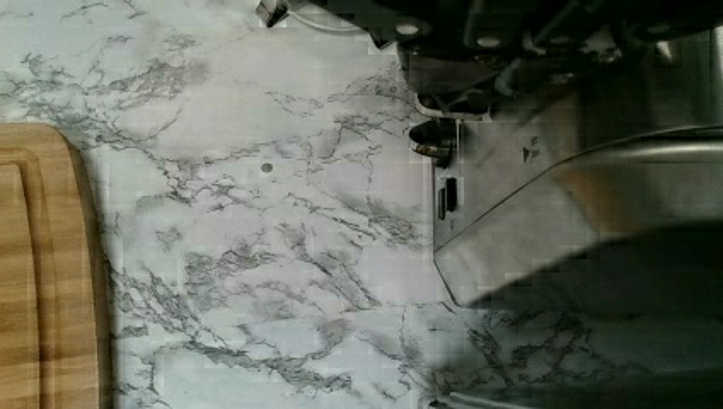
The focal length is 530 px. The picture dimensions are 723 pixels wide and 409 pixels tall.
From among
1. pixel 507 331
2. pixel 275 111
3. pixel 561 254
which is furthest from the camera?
pixel 275 111

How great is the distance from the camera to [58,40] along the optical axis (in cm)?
31.0

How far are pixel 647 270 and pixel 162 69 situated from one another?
10.75 inches

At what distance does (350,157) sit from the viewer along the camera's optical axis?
1.017ft

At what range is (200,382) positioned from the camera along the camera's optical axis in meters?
0.27

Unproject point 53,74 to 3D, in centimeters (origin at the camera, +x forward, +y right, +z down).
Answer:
(30.3, -18.2, -7.2)

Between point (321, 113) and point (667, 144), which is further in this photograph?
point (321, 113)

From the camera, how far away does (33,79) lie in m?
0.30

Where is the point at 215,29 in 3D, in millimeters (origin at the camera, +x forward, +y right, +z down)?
(323, -94, -104)

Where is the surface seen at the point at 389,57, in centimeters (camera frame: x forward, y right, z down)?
(33.2, 1.3, -9.0)

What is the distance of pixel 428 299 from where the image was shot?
0.955ft

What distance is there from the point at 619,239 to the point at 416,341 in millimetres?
161

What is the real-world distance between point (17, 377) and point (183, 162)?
0.425ft

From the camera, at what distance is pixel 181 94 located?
30.8 cm

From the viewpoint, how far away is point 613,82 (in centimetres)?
14.0

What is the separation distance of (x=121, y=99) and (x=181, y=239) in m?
0.09

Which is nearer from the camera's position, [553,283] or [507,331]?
[553,283]

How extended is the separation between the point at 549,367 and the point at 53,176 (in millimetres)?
278

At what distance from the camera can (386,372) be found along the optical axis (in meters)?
0.28

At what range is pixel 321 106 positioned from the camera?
317 millimetres

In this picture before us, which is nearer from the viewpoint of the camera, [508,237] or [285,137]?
[508,237]

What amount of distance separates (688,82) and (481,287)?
122 millimetres

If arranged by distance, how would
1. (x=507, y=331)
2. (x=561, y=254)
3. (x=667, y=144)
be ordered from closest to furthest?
(x=667, y=144), (x=561, y=254), (x=507, y=331)
